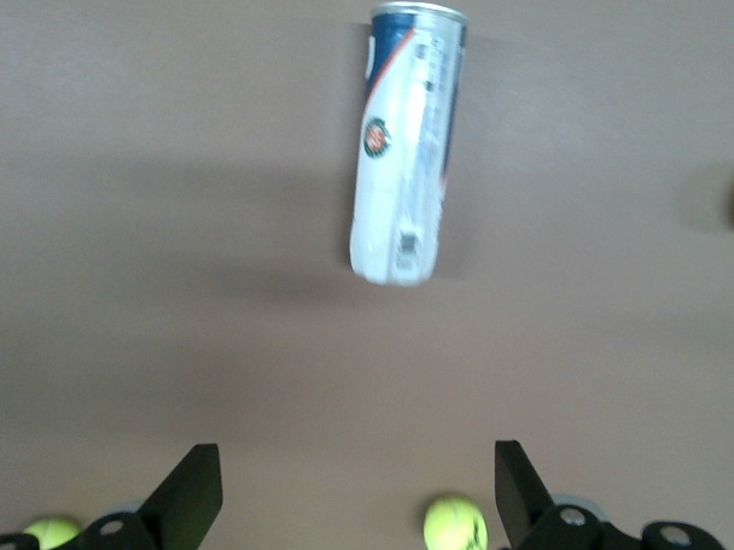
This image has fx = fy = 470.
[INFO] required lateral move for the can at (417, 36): right
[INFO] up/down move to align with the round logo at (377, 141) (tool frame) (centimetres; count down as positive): -14
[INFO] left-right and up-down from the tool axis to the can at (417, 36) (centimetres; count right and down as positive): [3, -21]
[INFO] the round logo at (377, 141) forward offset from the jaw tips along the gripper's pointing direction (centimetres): 21
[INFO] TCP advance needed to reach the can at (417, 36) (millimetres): 194
